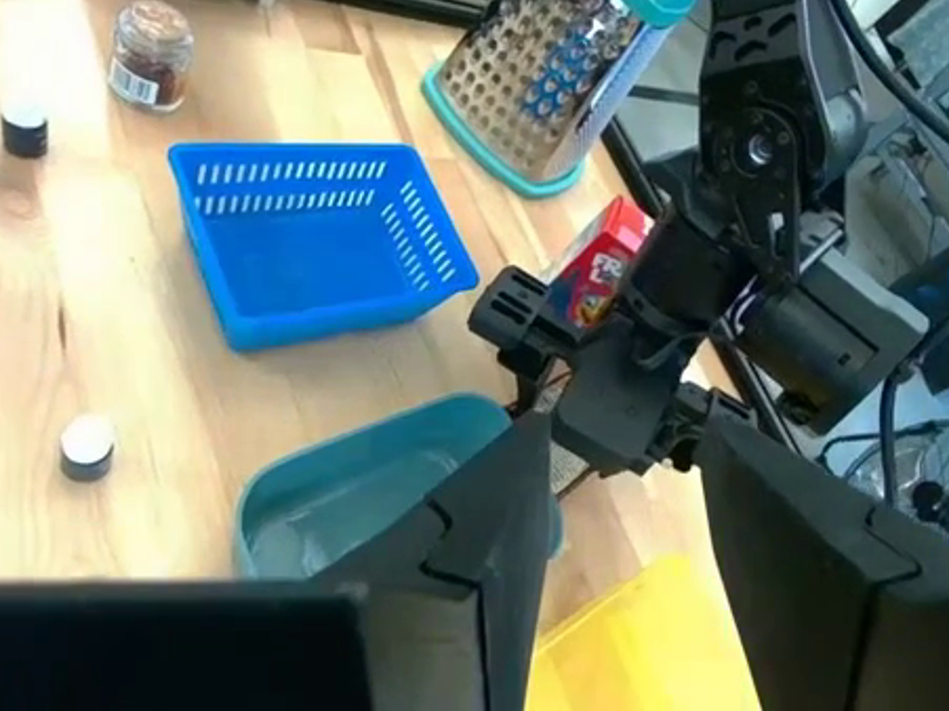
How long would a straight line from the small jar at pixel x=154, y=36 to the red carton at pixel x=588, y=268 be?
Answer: 288 mm.
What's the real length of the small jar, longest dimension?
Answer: 63 mm.
